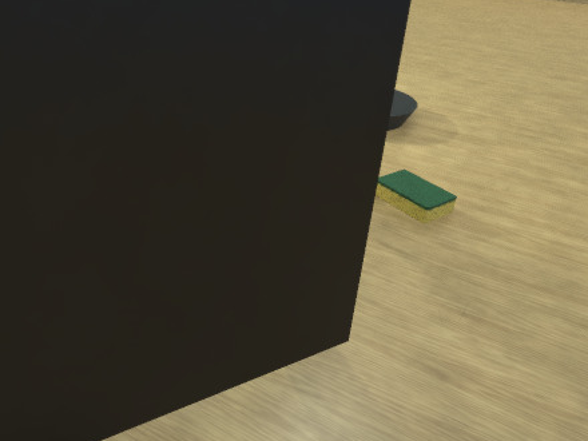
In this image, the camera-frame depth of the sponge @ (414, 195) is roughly 81.9 centimetres.
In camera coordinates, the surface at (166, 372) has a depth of 30.5 centimetres.
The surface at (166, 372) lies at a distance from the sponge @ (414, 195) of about 59.7 centimetres.
